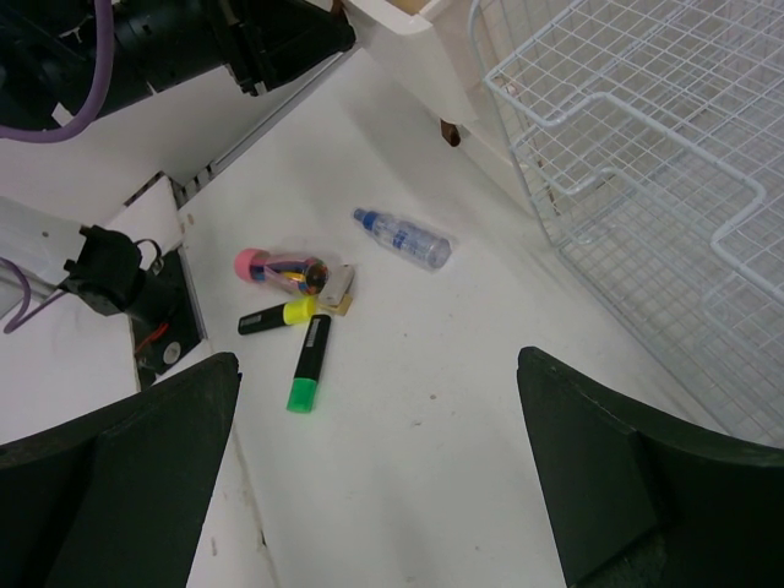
Report the distance the bottle lies ahead of the fingertips along the gripper's heading. Tell me briefly.
Approx. 263 millimeters.
Please find the distance between the blue cap and the gripper's fingertips. Answer in a sentence.
I'd put it at 397 millimeters.
sideways move needed to align with the rack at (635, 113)? Tell me briefly.
Looks like 113 millimeters right.
How far away along the pointing direction is the rack from the gripper fingertips? Tell me briefly.
118 millimeters in the pointing direction.
What direction, left or right, puts the gripper in line with the bottle? Answer in a sentence.
That's right.
